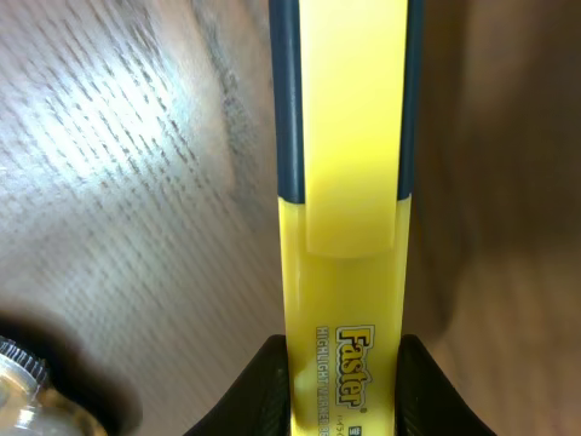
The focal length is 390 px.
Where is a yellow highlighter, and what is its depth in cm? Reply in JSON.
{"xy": [345, 41], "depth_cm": 5.8}
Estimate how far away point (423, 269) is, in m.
0.120
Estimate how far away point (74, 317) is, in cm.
12.4
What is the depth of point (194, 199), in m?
0.108
